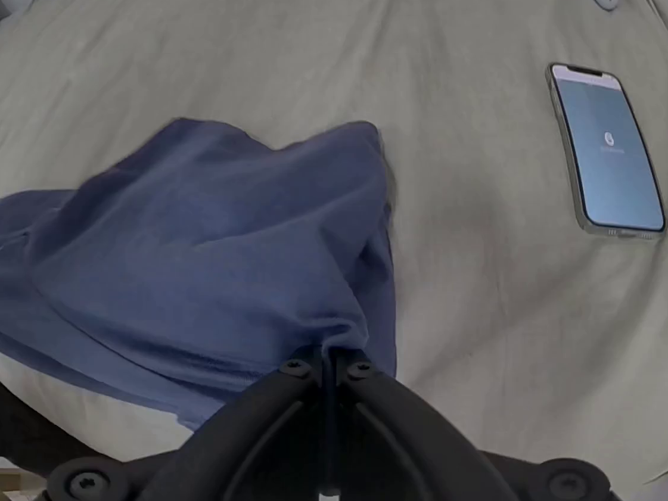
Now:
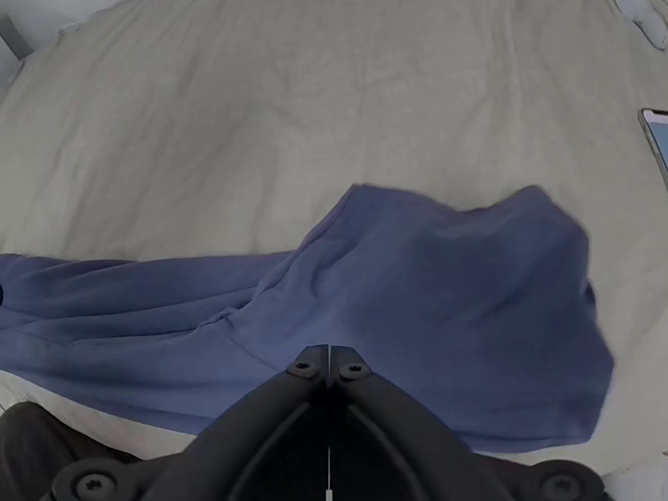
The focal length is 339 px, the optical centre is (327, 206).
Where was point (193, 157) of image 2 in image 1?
[70, 114]
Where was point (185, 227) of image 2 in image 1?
[46, 177]
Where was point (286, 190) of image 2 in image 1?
[118, 144]
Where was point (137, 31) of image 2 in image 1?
out of view
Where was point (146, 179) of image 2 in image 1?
[37, 135]
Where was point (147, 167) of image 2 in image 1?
[40, 124]
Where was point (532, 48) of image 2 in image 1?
out of view
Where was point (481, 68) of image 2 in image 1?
[347, 18]
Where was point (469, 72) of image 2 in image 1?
[332, 23]
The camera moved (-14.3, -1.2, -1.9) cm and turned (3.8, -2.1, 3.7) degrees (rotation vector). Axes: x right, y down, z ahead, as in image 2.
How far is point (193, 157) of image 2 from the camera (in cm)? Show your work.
Same point in image 1: (70, 114)
Lens distortion: too large to triangulate
Estimated depth ~ 33.9 cm
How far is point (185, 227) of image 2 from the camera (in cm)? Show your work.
Same point in image 1: (46, 177)
Lens distortion: too large to triangulate
Estimated depth ~ 29.4 cm
